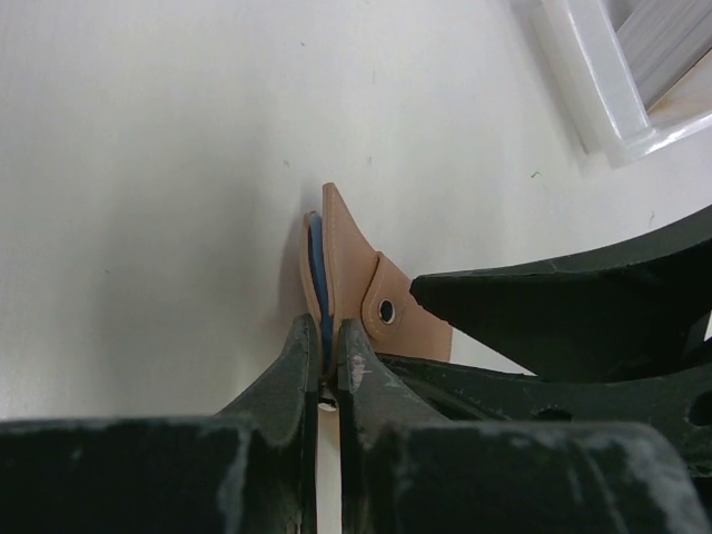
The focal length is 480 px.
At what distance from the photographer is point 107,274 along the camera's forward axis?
0.505 feet

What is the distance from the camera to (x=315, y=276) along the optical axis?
0.503 ft

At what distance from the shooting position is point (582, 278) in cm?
14.3

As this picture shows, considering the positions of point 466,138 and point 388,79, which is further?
point 466,138

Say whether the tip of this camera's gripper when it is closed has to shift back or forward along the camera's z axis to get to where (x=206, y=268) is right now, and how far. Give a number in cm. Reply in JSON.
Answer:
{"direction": "forward", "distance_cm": 2.4}

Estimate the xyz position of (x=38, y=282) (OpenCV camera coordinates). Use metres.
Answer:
(-0.097, 0.005, 0.143)

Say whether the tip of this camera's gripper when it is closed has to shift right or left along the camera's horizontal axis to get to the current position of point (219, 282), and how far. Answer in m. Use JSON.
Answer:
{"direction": "left", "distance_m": 0.043}

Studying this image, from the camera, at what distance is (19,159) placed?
14.4 centimetres

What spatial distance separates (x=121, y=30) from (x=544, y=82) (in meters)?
0.254

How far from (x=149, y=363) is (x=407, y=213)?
133 millimetres

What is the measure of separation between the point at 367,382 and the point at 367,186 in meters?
0.141

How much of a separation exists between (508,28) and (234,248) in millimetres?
234

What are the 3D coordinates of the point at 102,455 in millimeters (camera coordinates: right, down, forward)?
(-17, 13, 31)

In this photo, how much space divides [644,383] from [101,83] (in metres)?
0.181

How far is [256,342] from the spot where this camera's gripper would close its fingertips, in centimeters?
4.4

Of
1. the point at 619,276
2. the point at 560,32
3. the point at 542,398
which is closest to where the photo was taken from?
the point at 542,398

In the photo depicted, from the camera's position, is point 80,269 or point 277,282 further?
point 277,282

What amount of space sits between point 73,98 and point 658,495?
18.3 centimetres

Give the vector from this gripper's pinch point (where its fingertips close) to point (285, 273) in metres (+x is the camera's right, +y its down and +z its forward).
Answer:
(-0.021, -0.017, 0.042)

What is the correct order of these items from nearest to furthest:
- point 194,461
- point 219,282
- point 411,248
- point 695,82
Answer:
point 194,461 < point 219,282 < point 411,248 < point 695,82

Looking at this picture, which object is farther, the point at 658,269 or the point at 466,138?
the point at 466,138

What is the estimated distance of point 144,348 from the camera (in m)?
0.157

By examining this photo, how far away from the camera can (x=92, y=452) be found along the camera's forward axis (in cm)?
3.1

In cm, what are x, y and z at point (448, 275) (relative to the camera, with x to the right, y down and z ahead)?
(3.4, 0.3, 17.7)

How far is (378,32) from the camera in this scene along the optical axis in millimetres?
239

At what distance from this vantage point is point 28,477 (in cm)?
3.0

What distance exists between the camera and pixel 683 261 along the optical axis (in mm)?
123
